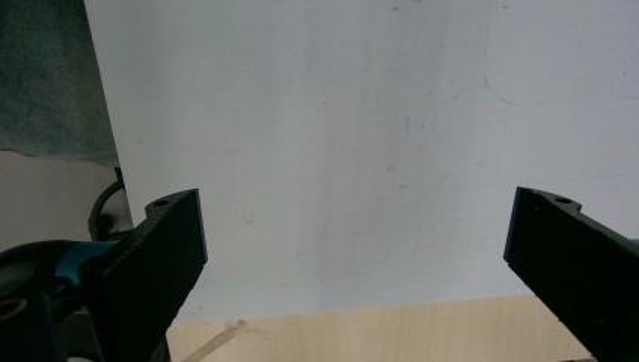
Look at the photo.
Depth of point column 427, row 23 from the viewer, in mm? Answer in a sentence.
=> The range from the camera to point column 427, row 23 is 253 mm.
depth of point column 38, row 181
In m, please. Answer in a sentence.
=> In this image, the depth of point column 38, row 181 is roughly 0.899 m.
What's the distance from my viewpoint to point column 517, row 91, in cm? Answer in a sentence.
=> Point column 517, row 91 lies at roughly 27.5 cm from the camera.
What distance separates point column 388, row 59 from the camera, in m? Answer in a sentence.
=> The distance from the camera to point column 388, row 59 is 0.258 m.
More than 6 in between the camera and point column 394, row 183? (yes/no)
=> Yes.
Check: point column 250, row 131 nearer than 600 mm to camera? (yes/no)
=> Yes.
